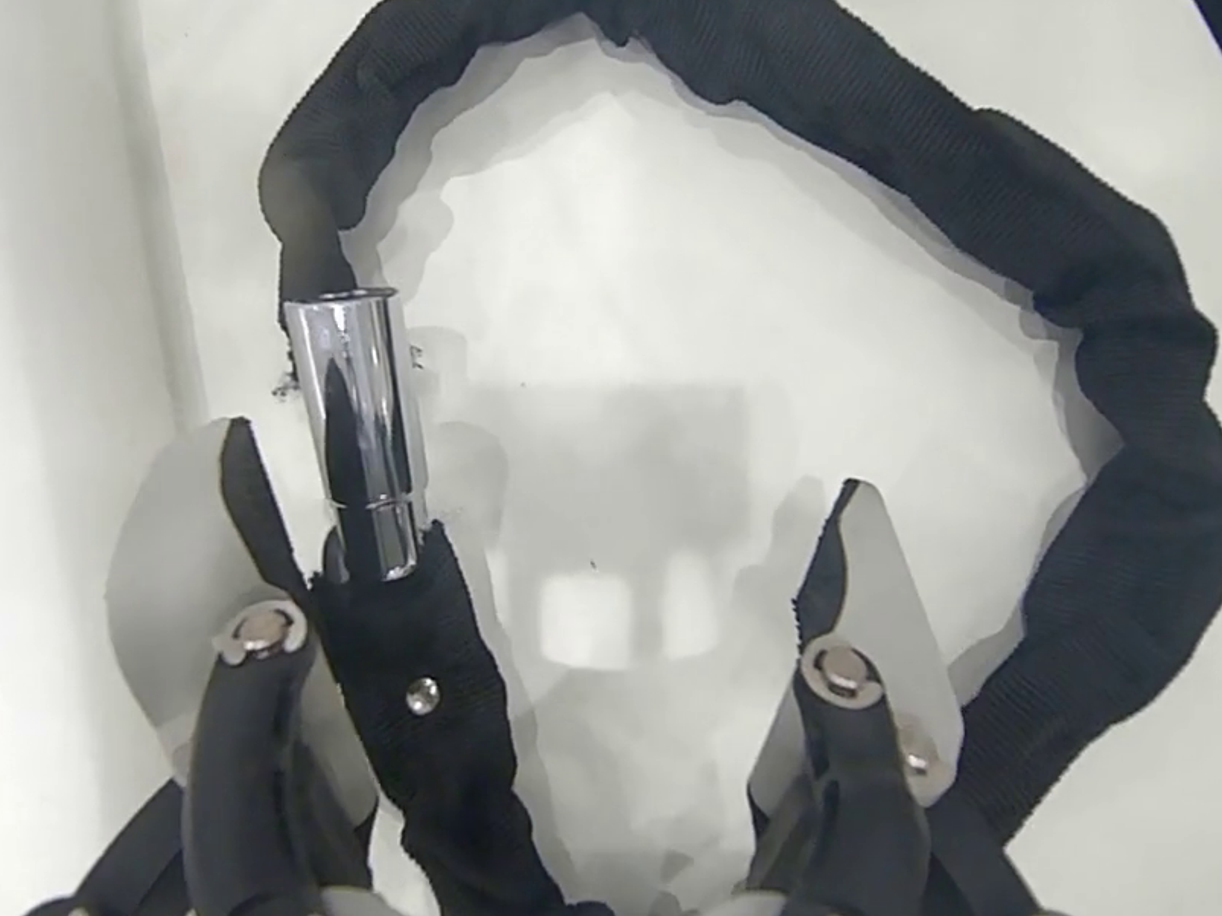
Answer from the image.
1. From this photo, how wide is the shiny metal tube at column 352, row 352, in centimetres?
I'd put it at 1.7 cm.
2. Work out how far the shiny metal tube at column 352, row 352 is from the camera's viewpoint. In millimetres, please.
116 mm.
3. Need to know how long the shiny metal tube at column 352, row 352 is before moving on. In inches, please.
I'd put the shiny metal tube at column 352, row 352 at 1.9 in.
